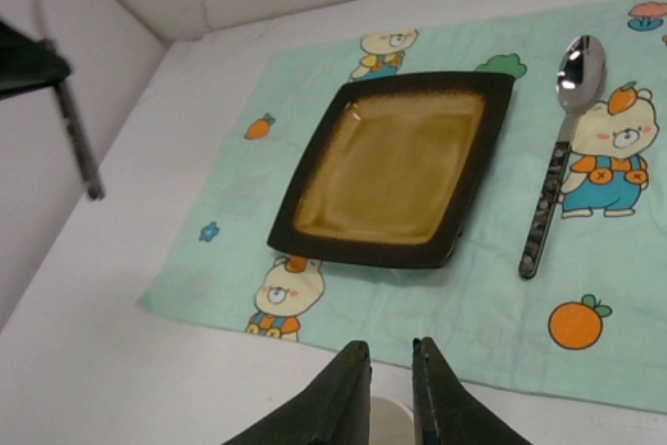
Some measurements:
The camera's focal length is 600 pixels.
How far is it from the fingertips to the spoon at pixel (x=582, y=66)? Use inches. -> 15.7 inches.
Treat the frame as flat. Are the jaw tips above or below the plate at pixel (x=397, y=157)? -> Below.
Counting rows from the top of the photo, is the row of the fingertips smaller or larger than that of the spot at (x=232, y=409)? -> Smaller.
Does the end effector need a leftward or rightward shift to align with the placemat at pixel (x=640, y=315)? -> Right.
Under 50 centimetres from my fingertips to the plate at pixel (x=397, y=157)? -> Yes.
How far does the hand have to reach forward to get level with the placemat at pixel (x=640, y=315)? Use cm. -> 14.3 centimetres.
